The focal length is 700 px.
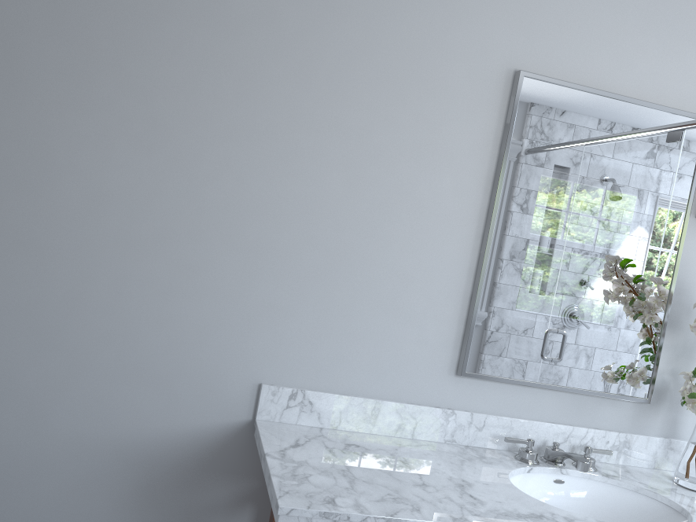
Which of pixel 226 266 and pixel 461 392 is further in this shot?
pixel 461 392

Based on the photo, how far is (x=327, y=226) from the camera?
2.11 meters

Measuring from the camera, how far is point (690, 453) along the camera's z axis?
2.24 metres

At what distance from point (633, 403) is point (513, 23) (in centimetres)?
132

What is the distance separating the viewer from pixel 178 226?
79.6 inches

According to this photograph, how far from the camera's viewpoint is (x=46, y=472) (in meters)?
2.00

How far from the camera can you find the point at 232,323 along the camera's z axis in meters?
2.08

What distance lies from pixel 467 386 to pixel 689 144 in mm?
1087

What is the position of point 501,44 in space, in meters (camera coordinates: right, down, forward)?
(0.48, -0.68, 2.18)

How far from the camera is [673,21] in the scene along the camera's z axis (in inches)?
90.6

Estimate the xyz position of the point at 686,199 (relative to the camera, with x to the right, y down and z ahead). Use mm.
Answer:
(1128, -205, 2336)

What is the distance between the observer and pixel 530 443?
220 cm

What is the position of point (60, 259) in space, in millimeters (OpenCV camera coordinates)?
(-811, -3, 1962)

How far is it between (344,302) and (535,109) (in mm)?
851

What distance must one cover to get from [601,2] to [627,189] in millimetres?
604

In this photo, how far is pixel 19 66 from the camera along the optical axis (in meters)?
1.90

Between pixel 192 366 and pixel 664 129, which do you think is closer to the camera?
pixel 192 366

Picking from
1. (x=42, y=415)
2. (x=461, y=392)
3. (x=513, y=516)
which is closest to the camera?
(x=513, y=516)

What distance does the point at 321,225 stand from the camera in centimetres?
211

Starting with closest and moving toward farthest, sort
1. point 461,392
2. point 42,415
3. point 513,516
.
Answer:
1. point 513,516
2. point 42,415
3. point 461,392

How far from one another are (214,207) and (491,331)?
95cm

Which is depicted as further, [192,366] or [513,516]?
[192,366]

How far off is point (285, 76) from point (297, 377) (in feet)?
2.97
